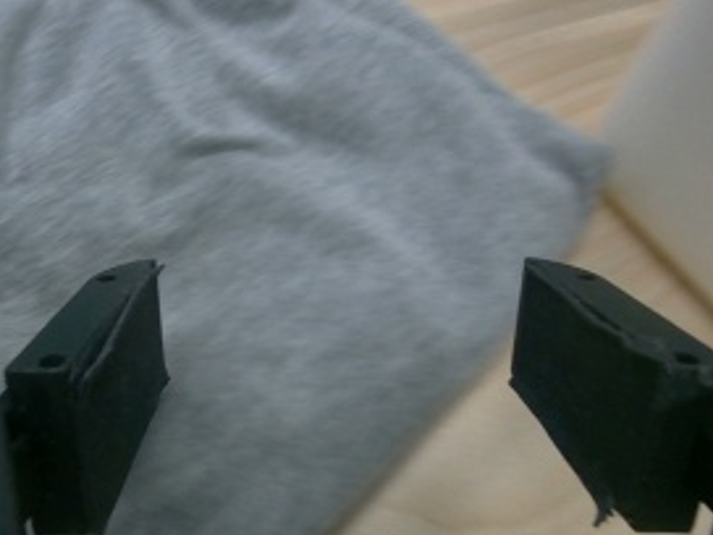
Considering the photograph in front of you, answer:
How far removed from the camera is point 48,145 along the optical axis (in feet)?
0.416

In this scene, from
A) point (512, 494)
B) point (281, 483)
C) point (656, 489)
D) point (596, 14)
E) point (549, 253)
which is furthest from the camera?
point (596, 14)

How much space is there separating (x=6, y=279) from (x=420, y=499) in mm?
98

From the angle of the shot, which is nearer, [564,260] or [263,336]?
[263,336]

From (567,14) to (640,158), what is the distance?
0.110 m

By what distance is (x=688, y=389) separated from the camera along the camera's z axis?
70 mm

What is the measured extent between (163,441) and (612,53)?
0.733 feet

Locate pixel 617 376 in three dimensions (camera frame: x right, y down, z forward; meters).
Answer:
(0.033, 0.014, 0.077)

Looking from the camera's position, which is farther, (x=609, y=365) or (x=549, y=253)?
(x=549, y=253)

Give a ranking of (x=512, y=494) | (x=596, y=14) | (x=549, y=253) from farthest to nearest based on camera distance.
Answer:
(x=596, y=14), (x=549, y=253), (x=512, y=494)

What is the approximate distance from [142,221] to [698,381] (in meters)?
0.105

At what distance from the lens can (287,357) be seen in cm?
11.3

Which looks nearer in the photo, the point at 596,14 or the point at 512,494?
the point at 512,494

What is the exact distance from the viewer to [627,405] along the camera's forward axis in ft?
0.246

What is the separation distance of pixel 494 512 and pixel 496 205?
0.235 feet

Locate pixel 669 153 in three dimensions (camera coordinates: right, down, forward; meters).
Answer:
(0.081, -0.030, 0.156)

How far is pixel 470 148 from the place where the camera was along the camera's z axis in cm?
15.5

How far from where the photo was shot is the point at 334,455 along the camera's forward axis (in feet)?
0.354

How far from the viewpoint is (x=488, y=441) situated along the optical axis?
0.427 feet

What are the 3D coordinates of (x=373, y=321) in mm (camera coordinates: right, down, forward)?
(3, 11, 123)

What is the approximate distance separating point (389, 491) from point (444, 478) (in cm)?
1.3

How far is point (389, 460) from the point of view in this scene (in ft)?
0.388

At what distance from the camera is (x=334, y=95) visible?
156 mm
